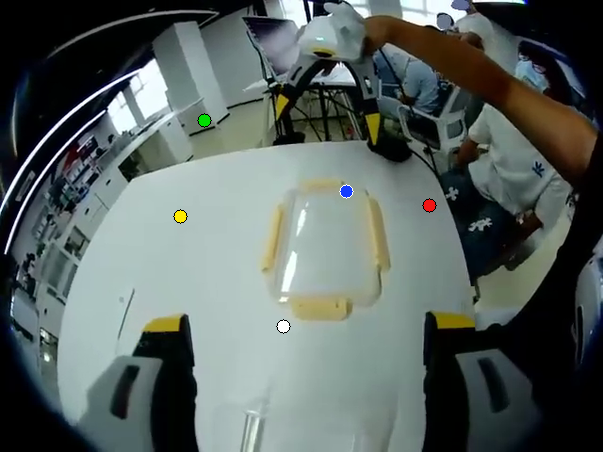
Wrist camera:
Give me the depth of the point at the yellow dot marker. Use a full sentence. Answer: Relative to the camera, the point at the yellow dot marker sits at a depth of 15.2 inches.
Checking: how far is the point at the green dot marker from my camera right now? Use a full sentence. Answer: Measured from the camera, the point at the green dot marker is 121.7 inches away.
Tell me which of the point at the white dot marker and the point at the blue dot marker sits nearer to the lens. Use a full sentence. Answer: Between the point at the white dot marker and the point at the blue dot marker, the one closer to the camera is the point at the white dot marker.
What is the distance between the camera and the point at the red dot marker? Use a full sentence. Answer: The depth at the point at the red dot marker is 11.1 inches.
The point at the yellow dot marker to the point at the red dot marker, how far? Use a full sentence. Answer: The segment joining the point at the yellow dot marker and the point at the red dot marker has a length of 19.7 inches.
